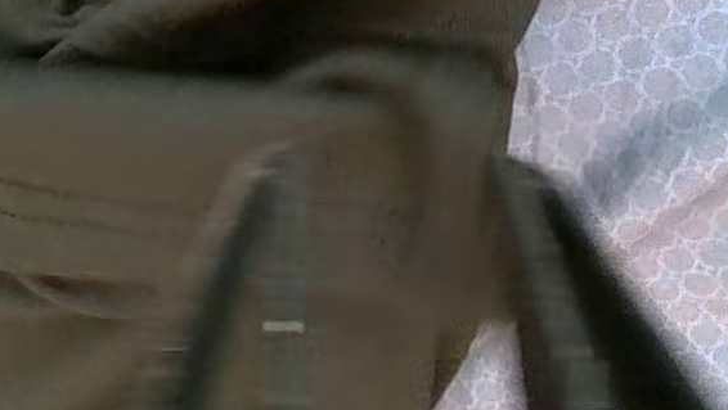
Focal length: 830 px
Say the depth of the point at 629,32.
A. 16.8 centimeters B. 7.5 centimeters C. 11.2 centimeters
A
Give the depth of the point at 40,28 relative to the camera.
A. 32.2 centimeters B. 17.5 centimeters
B
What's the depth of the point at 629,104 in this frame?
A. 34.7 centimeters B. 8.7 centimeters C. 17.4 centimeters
C
